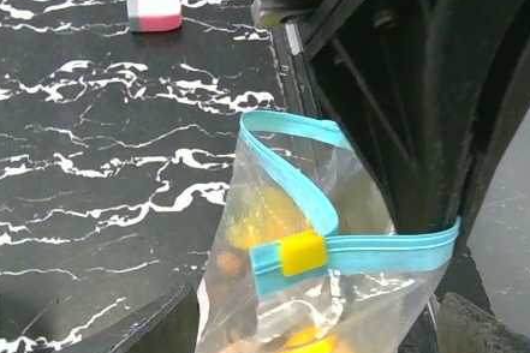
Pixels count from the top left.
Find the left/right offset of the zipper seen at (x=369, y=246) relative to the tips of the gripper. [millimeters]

right by 16

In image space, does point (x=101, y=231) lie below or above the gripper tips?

above

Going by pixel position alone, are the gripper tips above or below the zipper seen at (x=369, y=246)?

below

